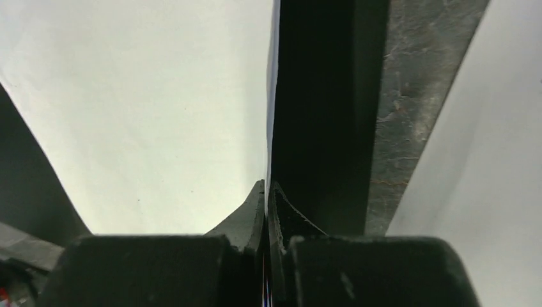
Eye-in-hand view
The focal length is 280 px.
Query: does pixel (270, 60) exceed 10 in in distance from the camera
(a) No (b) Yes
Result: a
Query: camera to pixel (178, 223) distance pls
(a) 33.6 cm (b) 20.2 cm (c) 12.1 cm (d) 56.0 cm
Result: b
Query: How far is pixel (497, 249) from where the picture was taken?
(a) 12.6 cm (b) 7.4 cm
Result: a
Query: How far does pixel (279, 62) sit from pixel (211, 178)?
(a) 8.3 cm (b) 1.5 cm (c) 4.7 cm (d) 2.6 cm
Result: a
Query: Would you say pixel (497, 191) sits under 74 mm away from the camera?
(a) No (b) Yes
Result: a
